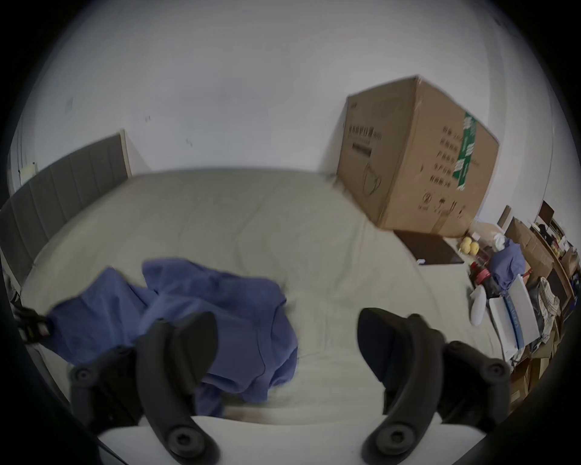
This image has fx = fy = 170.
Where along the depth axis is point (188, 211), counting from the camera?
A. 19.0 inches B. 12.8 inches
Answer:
A. 19.0 inches
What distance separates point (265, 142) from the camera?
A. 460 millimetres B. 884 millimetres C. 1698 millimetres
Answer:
B. 884 millimetres
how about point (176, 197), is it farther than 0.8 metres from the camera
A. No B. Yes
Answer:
A. No
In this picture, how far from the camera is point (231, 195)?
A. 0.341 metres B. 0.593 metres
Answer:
B. 0.593 metres
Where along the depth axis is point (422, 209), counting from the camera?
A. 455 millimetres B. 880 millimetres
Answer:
A. 455 millimetres
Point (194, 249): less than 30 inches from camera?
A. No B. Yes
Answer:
B. Yes
